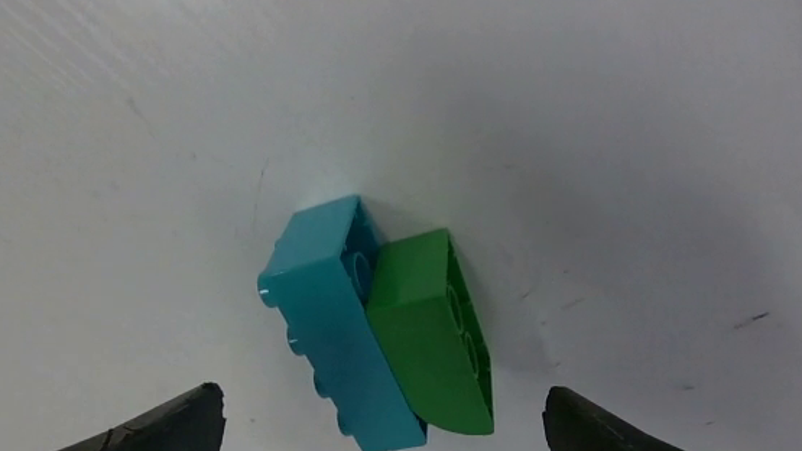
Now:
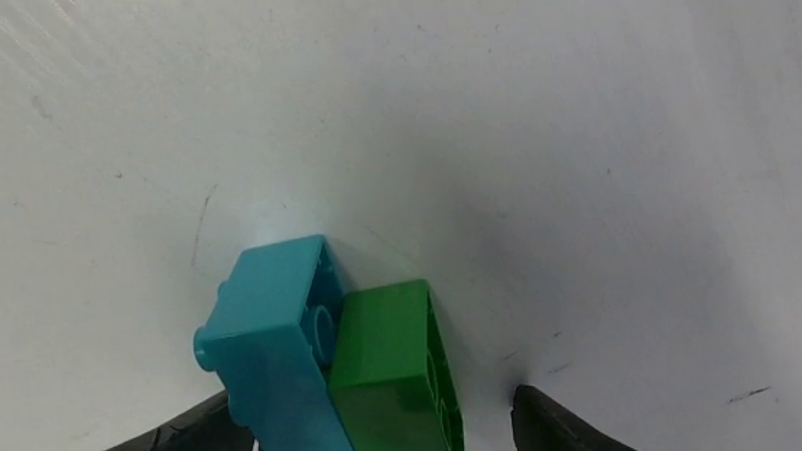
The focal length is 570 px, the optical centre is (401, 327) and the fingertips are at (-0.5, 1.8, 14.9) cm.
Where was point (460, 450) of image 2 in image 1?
[487, 381]
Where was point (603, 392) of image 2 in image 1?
[614, 325]
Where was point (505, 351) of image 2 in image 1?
[522, 291]
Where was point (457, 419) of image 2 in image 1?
[484, 355]
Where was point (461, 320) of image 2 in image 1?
[482, 264]
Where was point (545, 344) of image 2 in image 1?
[557, 282]
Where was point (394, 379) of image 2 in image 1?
[418, 301]
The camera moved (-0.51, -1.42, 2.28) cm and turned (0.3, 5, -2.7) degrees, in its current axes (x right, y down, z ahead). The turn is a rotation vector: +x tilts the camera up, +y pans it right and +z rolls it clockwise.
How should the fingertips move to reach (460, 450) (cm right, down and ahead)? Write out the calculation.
Match in image 1: (487, 381)
Lens distortion: small
Corrected for the turn = (487, 381) rotated by (-0.3, -5, 2.7) degrees = (434, 386)
Disparity in y = 386 - 450 = -64 px
Pixels from centre = 386 - 327 = 59 px
Depth = (focal length * move down - pixels from centre * move ahead) / disparity = (570 * (-1.42) - 59 * 2.28) / (-64) = (-809.4 - 134.52) / (-64) = -943.92 / (-64) = 14.7 cm
Right of the camera = (x - centre x) * depth / focal length = (460 - 401) * 14.7 / 570 = 1.5 cm
Down from the camera = (y - centre y) * depth / focal length = (450 - 327) * 14.7 / 570 = 3.2 cm
From the fingertips = (right, down, depth) - fingertips = (1.5, 3.2, 14.7) - (-0.5, 1.8, 14.9) = (2.0, 1.4, -0.2) cm
Would closing now pinch that exact spot? maybe
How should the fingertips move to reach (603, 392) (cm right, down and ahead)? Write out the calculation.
Match in image 1: (614, 325)
Lens distortion: small
Corrected for the turn = (614, 325) rotated by (-0.3, -5, 2.7) degrees = (559, 337)
Disparity in y = 337 - 392 = -55 px
Pixels from centre = 337 - 327 = 10 px
Depth = (focal length * move down - pixels from centre * move ahead) / disparity = (570 * (-1.42) - 10 * 2.28) / (-55) = (-809.4 - 22.8) / (-55) = -832.2 / (-55) = 15.1 cm
Right of the camera = (x - centre x) * depth / focal length = (603 - 401) * 15.1 / 570 = 5.4 cm
Down from the camera = (y - centre y) * depth / focal length = (392 - 327) * 15.1 / 570 = 1.7 cm
From the fingertips = (right, down, depth) - fingertips = (5.4, 1.7, 15.1) - (-0.5, 1.8, 14.9) = (5.9, -0.1, 0.2) cm
Would closing now pinch that exact spot? no
